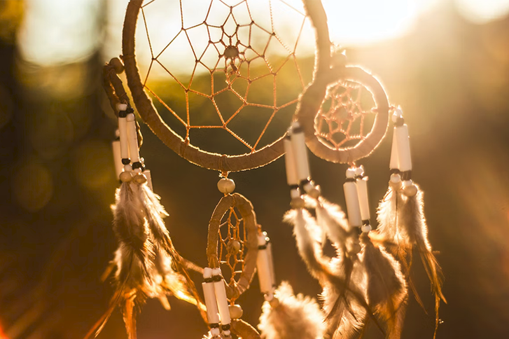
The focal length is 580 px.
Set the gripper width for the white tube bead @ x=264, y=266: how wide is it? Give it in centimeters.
0.8 cm

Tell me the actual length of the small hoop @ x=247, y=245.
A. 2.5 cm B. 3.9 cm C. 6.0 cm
C. 6.0 cm

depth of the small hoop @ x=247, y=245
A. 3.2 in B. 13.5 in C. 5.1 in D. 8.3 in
B. 13.5 in

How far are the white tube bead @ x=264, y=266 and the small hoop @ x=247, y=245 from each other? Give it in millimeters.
16 mm

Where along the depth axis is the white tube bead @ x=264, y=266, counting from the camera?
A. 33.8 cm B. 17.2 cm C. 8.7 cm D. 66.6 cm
A. 33.8 cm

